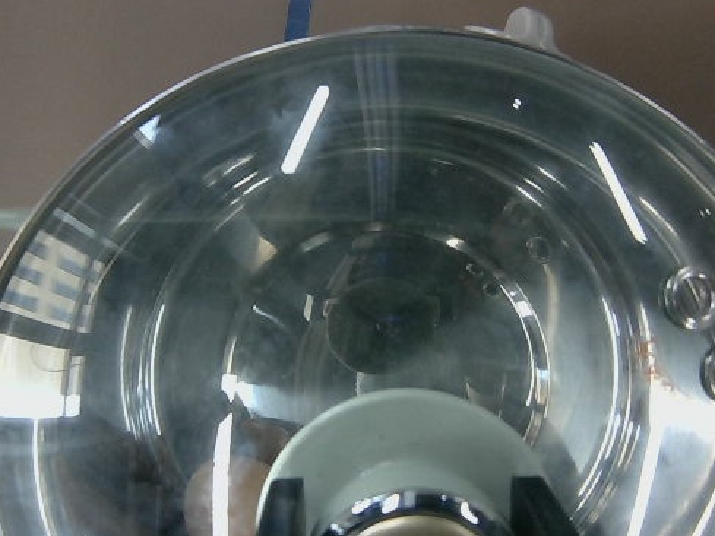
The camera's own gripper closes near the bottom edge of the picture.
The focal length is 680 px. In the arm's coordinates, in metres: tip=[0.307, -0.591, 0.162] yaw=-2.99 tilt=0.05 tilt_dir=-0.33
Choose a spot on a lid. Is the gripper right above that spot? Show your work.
Lid: pixel (341, 218)
Spot straight below the gripper: (407, 515)
Error right in the picture ~ -0.022 m
Error up in the picture ~ 0.070 m
Picture right, in the arm's axes = (cos(yaw), sin(yaw)) = (cos(-2.99), sin(-2.99)) = (-0.989, -0.151)
Picture up, in the arm's axes = (-sin(yaw), cos(yaw)) = (0.151, -0.989)
Move = error right * picture right + error up * picture up = -0.022 * (-0.989, -0.151) + 0.070 * (0.151, -0.989) = (0.032, -0.066) m
New position = tip + move = (0.307, -0.591) + (0.032, -0.066) = (0.339, -0.657) m
Distance to move = sqrt(0.032**2 + (-0.066)**2) = 0.073 m
Lined up (within 0.02 m)? 0.073 >= 0.02, so no
